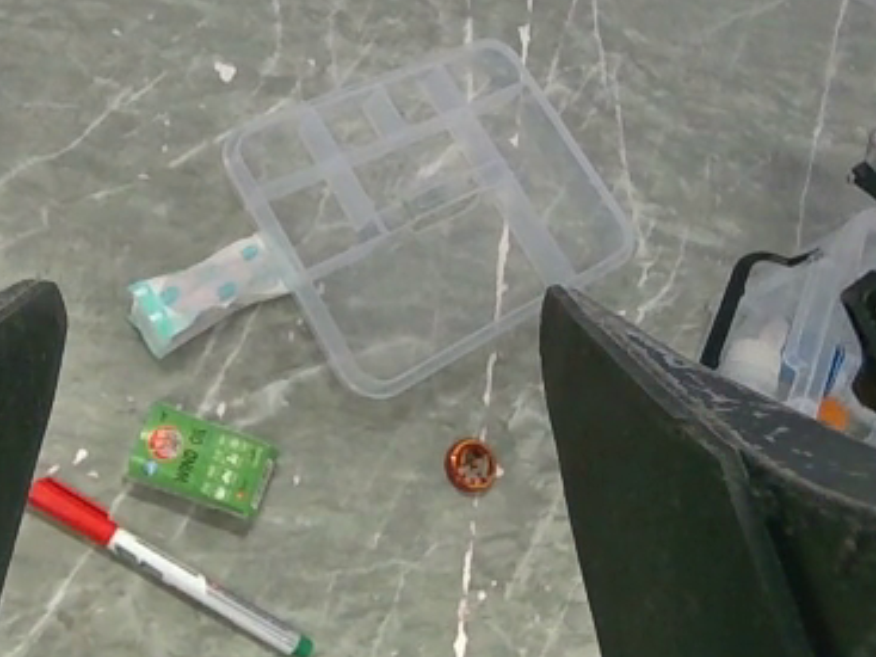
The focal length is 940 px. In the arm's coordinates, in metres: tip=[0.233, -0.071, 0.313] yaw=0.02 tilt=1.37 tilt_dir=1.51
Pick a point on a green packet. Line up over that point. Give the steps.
Green packet: pixel (199, 459)
Spot straight below the gripper: (110, 542)
Offset right in the image ≈ 0.034 m
Offset up in the image ≈ 0.035 m
Image right, in the arm's axes = (cos(yaw), sin(yaw)) = (cos(0.02), sin(0.02)) = (1.000, 0.020)
Image up, in the arm's axes = (-sin(yaw), cos(yaw)) = (-0.020, 1.000)
Move = offset right × image right + offset up × image up = 0.034 × (1.000, 0.020) + 0.035 × (-0.020, 1.000) = (0.033, 0.036) m
Target = tip + move = (0.233, -0.071) + (0.033, 0.036) = (0.266, -0.035) m
Distance to move = √(0.033² + 0.036²) = 0.049 m
Already lined up (within 0.02 m)? 0.049 ≥ 0.02, so no
